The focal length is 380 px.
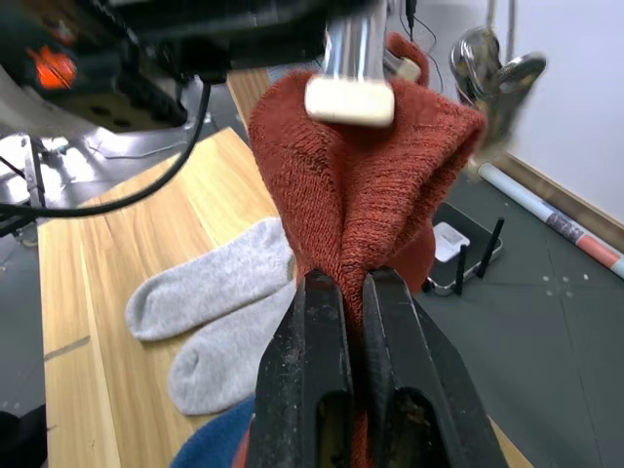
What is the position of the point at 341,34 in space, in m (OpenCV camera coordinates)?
(0.008, -0.052, 0.099)

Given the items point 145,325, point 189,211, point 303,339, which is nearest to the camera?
point 303,339

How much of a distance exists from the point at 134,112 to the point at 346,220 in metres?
0.081

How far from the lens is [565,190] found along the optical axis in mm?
989

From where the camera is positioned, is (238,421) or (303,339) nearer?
(303,339)

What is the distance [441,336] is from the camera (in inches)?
2.65

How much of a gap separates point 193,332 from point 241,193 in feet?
0.595

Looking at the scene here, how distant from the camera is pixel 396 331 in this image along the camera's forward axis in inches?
2.61

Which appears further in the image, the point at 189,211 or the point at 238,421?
the point at 189,211

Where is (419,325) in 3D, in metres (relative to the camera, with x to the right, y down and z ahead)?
(0.020, 0.017, 0.069)

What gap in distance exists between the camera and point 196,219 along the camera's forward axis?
0.441m

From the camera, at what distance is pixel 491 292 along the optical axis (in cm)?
92.9

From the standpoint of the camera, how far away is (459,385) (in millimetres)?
61

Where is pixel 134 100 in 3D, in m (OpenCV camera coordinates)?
(-0.055, -0.041, 0.116)

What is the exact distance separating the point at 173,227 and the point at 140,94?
1.138 ft

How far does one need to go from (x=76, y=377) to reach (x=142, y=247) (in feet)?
0.490

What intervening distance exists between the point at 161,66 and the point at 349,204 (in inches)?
3.07

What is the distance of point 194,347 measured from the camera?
0.311 meters

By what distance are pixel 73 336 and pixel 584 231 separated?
1.078 meters

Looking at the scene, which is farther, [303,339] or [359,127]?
[359,127]

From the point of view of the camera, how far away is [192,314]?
34.1 cm

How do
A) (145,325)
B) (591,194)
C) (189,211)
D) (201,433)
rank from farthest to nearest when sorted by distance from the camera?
(591,194) > (189,211) > (145,325) > (201,433)

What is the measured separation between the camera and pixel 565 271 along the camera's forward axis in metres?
0.926
